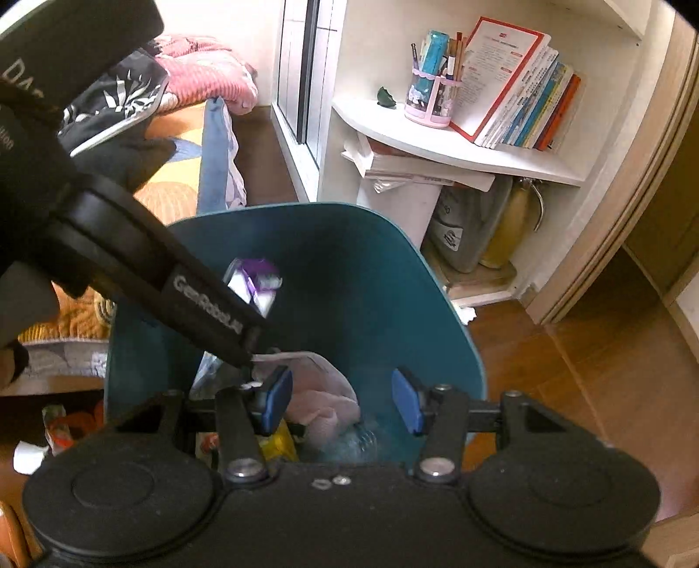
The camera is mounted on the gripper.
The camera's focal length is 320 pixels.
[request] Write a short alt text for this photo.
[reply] A black robotic gripper hovers over an open teal bin in a home with a wooden floor.
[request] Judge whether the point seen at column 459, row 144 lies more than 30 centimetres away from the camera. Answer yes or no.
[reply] Yes
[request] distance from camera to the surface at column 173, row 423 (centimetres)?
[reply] Around 6.9 centimetres
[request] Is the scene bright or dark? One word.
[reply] Bright
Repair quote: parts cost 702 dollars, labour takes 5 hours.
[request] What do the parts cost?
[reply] The parts cost 702 dollars.
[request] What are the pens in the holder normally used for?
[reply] Writing or drawing
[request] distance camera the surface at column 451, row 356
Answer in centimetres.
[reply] Around 21.0 centimetres
